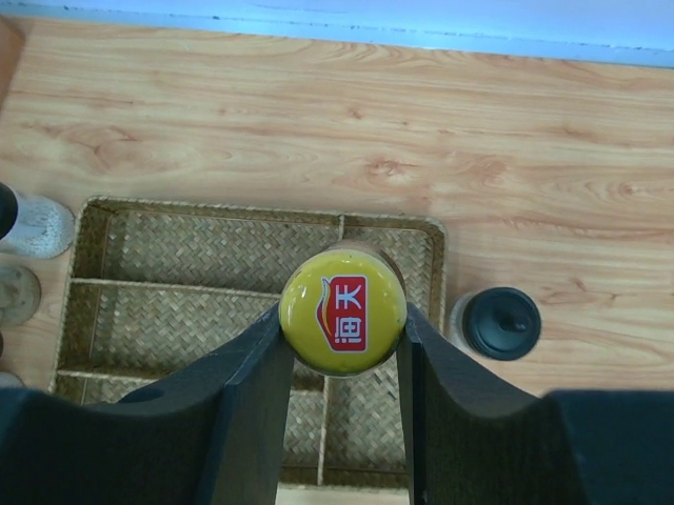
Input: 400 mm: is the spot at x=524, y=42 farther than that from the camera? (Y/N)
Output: Y.
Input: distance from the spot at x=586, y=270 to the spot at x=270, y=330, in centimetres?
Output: 46.2 cm
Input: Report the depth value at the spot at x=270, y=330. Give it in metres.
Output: 0.114 m or so.
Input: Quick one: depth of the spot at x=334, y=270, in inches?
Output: It's 4.7 in away.
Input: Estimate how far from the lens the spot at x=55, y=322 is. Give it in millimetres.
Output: 487 mm from the camera.
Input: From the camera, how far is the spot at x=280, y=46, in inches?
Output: I'd estimate 20.6 in.
